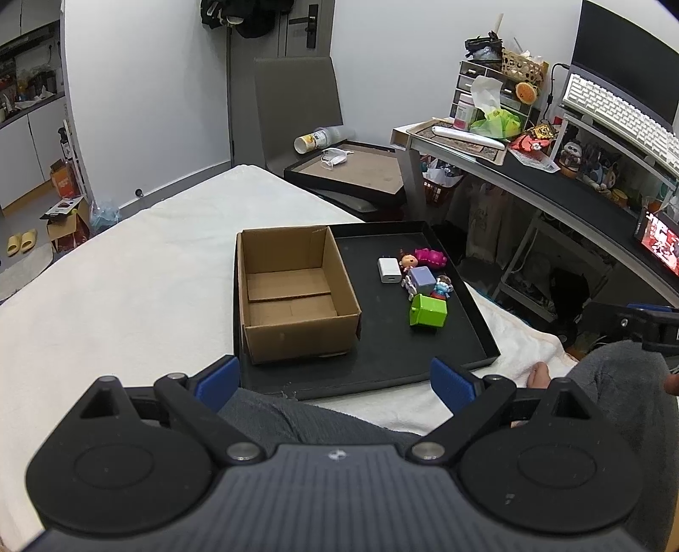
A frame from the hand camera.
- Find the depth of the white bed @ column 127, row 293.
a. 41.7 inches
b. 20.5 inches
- b
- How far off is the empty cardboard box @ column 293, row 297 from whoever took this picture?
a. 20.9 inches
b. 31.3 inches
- a
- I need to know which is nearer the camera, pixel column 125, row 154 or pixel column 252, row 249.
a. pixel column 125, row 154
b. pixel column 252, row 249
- b
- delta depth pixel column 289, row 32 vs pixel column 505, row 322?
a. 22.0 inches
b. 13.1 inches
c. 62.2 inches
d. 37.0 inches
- a
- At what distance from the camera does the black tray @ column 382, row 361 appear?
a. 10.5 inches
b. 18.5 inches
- b
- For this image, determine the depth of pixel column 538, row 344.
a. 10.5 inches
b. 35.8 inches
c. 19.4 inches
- c
